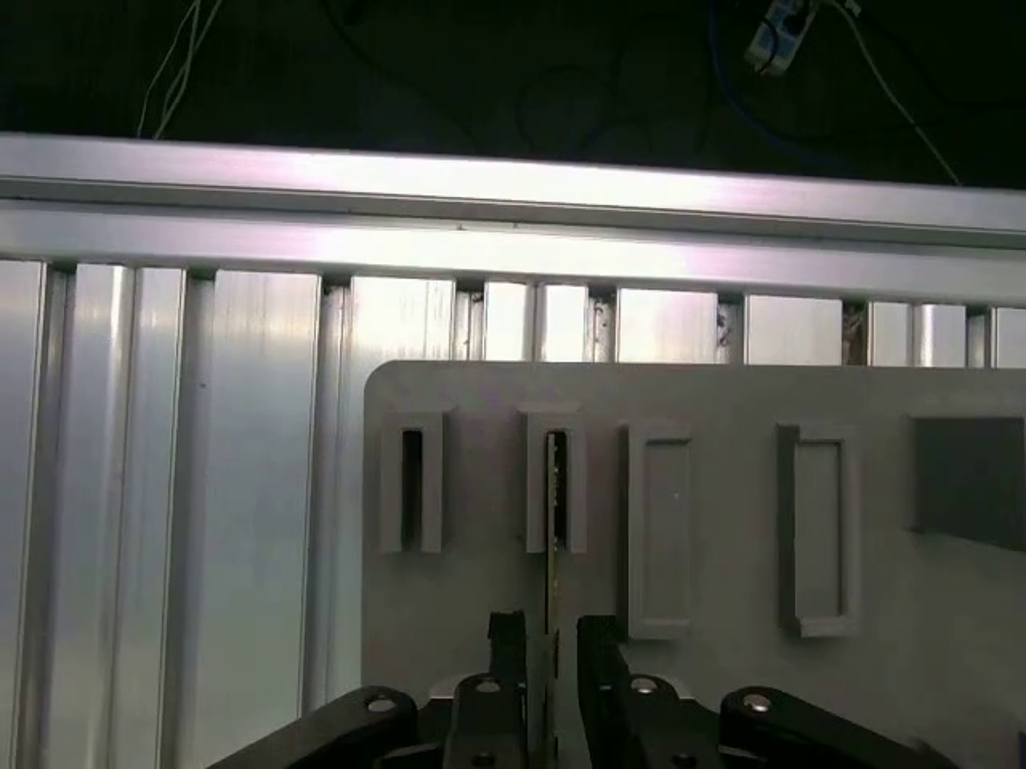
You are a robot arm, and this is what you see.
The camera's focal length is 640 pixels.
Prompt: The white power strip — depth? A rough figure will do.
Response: 105 cm

